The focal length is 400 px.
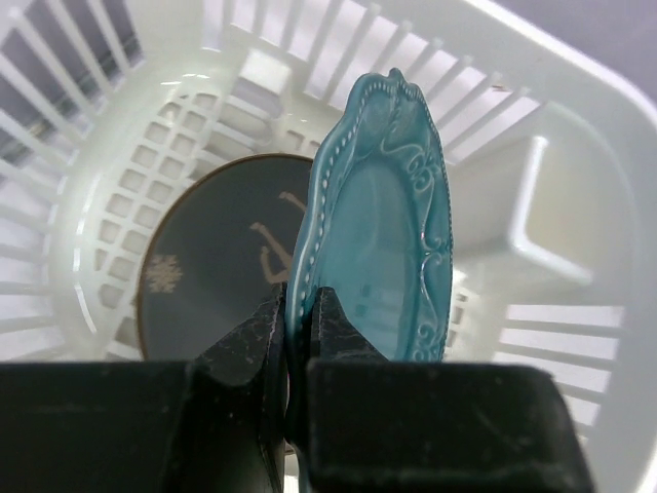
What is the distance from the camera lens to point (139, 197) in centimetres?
31.4

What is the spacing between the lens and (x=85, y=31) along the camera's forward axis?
23.8 centimetres

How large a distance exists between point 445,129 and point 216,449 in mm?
317

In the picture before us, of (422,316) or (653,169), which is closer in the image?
(422,316)

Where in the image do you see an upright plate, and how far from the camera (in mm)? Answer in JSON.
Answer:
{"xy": [380, 226], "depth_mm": 191}

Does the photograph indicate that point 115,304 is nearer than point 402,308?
No

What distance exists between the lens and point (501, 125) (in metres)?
0.30

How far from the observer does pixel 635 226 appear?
0.866 ft

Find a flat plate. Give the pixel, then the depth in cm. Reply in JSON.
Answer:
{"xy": [216, 257], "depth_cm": 26.5}

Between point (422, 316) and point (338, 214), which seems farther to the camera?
point (422, 316)

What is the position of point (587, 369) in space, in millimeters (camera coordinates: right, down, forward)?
(176, 78, 263)

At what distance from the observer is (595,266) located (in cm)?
28.2

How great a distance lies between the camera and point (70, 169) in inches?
11.30

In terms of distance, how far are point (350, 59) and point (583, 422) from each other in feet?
0.93

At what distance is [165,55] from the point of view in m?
0.31

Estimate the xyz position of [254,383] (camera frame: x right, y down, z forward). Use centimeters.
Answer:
(-1.0, 2.0, 6.1)

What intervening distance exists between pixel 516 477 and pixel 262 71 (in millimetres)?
324

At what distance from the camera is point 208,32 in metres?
0.30

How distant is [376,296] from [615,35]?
0.44 meters
